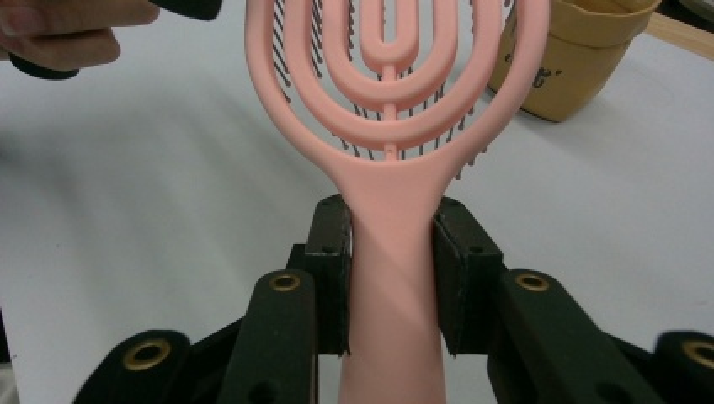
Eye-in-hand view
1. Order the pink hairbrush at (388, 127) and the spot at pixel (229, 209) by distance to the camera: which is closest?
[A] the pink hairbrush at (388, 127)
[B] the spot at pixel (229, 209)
A
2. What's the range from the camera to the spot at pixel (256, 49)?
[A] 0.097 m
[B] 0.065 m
A
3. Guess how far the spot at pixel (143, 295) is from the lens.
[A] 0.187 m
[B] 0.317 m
A
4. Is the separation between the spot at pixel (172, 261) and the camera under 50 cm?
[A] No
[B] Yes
B
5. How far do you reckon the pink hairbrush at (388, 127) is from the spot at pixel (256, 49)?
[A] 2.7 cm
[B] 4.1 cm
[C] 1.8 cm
B
